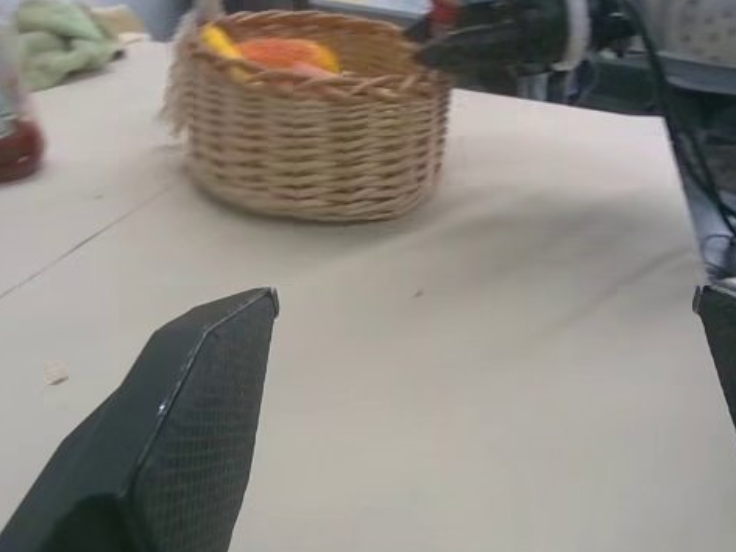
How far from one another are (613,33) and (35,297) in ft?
1.199

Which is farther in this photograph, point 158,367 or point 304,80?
point 304,80

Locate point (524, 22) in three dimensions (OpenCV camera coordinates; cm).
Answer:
(9.4, -15.3, 35.9)

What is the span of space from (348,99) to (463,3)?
0.113m

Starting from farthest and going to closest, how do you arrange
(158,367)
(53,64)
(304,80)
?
(53,64)
(304,80)
(158,367)

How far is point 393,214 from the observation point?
0.406 m

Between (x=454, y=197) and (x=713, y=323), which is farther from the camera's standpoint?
(x=454, y=197)

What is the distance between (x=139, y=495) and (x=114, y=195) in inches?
15.90

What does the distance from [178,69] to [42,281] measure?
0.496 feet

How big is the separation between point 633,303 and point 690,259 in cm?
7.4

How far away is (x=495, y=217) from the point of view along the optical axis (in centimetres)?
41.9

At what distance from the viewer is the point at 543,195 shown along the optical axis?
0.450 meters

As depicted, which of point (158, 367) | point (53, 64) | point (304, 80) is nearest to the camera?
point (158, 367)

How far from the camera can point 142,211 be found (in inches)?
16.10

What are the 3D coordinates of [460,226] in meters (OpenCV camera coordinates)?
(0.062, -0.033, 0.404)

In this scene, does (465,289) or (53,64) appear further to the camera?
(53,64)

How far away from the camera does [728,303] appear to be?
0.283ft

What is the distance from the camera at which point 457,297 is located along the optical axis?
1.128 feet

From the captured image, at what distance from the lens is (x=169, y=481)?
0.064 m

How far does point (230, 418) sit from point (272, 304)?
0.086 ft

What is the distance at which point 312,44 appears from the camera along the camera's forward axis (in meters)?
0.487

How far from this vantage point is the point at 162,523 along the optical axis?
6.2 centimetres

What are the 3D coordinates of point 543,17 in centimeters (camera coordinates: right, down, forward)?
(10.5, -15.4, 35.5)
